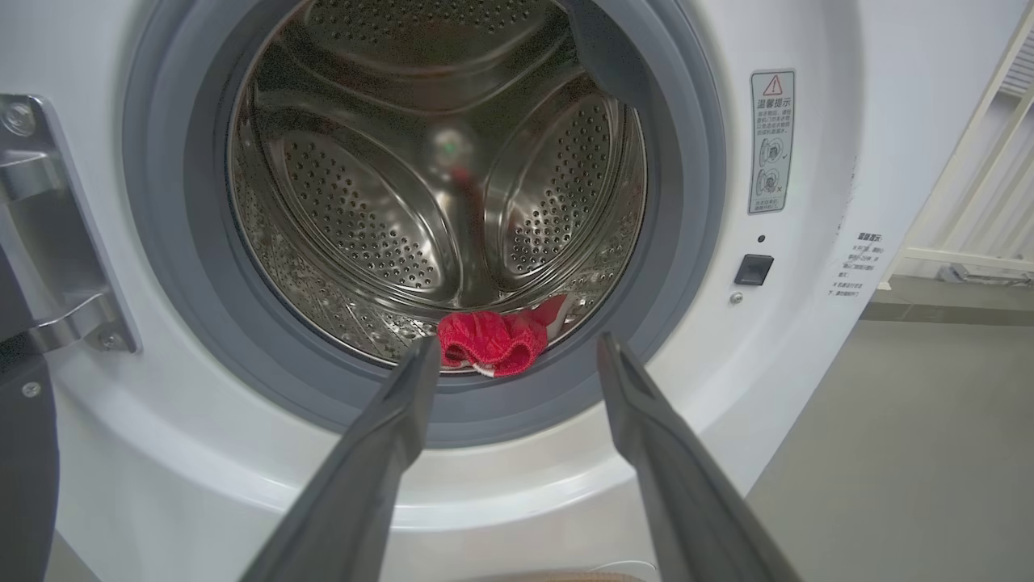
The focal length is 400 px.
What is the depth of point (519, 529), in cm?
33.7
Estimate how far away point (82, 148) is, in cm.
17.5
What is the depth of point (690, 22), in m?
0.188
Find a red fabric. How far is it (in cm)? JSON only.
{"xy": [493, 340], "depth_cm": 33.5}
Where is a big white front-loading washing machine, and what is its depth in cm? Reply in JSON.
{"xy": [339, 183], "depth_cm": 50.0}
